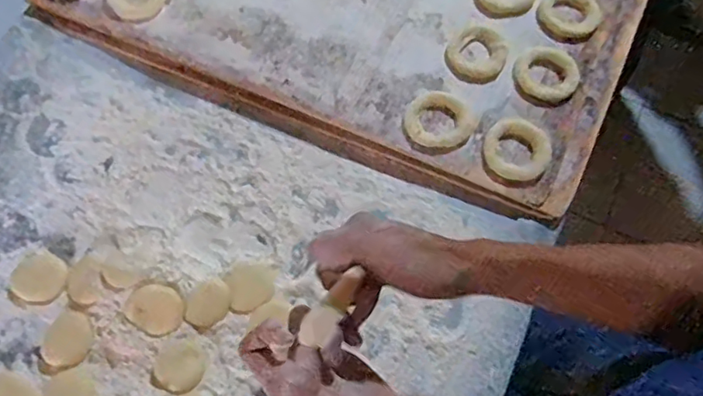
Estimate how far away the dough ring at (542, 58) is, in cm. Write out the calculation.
Opposite edges: (512, 75), (580, 75)
Actual span ≈ 6.9 cm
Span in the image = 580 − 512 = 68 px
Focal length ≈ 570 px
Distance = focal length × actual span ÷ span in the image = 570 × 6.9 ÷ 68 = 57.8 cm
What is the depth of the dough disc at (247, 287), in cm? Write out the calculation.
Opposite edges: (223, 279), (275, 279)
Actual span ≈ 4.9 cm
Span in the image = 275 − 223 = 52 px
Distance = focal length × actual span ÷ span in the image = 570 × 4.9 ÷ 52 = 53.7 cm
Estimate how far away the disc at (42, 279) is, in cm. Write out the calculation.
Opposite edges: (54, 254), (23, 301)
Actual span ≈ 5.2 cm
Span in the image = √((54 − 23)² + (301 − 254)²) = 56 px
Distance = focal length × actual span ÷ span in the image = 570 × 5.2 ÷ 56 = 52.9 cm
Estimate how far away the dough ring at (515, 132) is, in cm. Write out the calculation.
Opposite edges: (482, 149), (552, 149)
Actual span ≈ 6.7 cm
Span in the image = 552 − 482 = 70 px
Distance = focal length × actual span ÷ span in the image = 570 × 6.7 ÷ 70 = 54.6 cm
